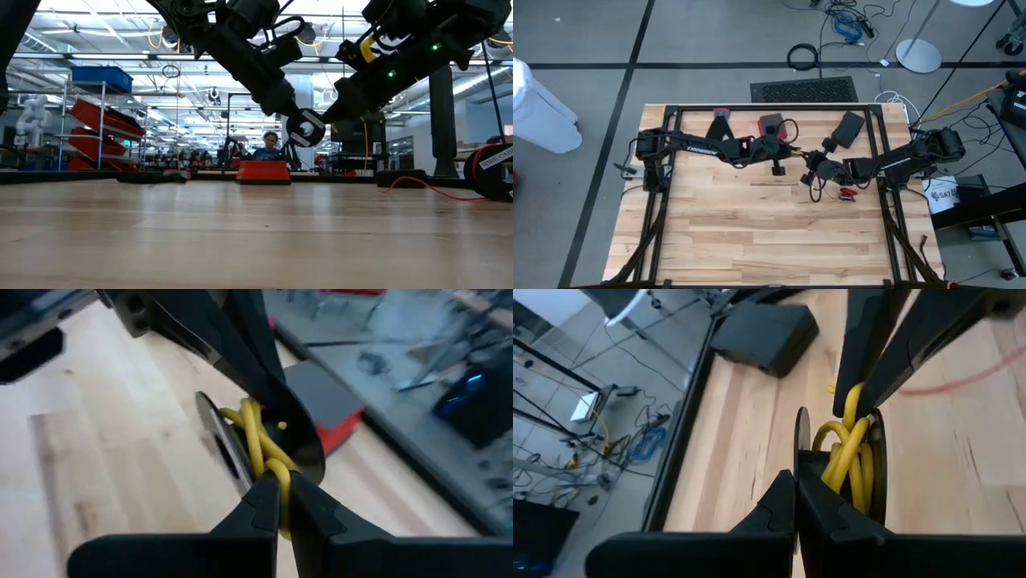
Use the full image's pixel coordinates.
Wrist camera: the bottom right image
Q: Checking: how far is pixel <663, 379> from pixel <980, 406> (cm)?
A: About 234.6 cm, straight-line.
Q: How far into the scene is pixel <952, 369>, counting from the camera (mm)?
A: It's roughly 228 mm from the lens.
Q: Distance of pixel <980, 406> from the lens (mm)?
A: Somewhere near 203 mm.
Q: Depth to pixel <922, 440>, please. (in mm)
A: 214 mm, roughly.
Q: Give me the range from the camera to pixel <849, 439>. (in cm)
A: About 10.5 cm from the camera.
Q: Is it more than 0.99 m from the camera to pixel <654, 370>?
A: yes
